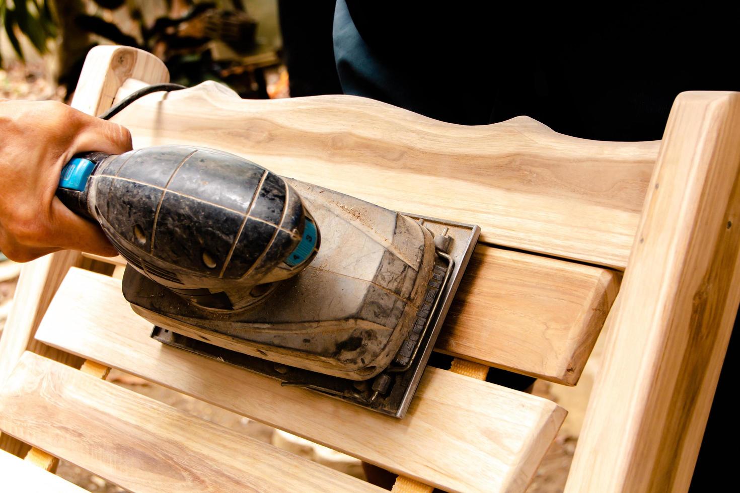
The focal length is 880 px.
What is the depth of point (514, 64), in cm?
54.8
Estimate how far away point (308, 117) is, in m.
0.595
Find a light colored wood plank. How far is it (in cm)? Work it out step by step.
Pixel: (424, 163)
Edge pixels: (128, 108), (639, 208)
Apparent span = √((639 - 128)² + (208 - 108)²) = 521 px
Actual span ≈ 31.6 cm
Depth = focal length × actual span / apparent span = 880 × 31.6 / 521 = 53.4 cm
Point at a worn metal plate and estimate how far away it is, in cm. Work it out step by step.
Pixel: (347, 386)
Edge pixels: (160, 341), (451, 302)
Apparent span = √((451 - 160)² + (341 - 302)²) = 294 px
Actual span ≈ 16.6 cm
Depth = focal length × actual span / apparent span = 880 × 16.6 / 294 = 49.7 cm
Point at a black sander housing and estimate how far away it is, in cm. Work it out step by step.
Pixel: (276, 270)
Edge pixels: (60, 184), (436, 332)
Apparent span = √((436 - 60)² + (332 - 184)²) = 404 px
Actual span ≈ 21.7 cm
Depth = focal length × actual span / apparent span = 880 × 21.7 / 404 = 47.3 cm
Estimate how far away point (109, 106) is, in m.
0.679
